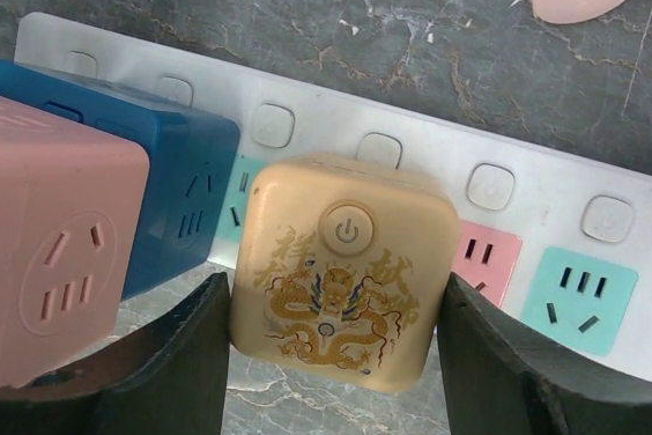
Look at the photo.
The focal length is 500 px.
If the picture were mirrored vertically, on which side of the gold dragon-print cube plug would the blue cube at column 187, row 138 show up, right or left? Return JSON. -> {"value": "left"}
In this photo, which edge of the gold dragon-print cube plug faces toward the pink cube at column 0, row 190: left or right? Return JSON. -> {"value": "left"}
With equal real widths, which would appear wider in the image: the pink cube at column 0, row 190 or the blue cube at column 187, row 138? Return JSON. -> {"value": "the pink cube"}
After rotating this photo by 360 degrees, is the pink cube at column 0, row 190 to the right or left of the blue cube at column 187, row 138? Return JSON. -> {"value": "left"}
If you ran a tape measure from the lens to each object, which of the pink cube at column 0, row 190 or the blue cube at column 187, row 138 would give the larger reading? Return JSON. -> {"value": "the blue cube"}
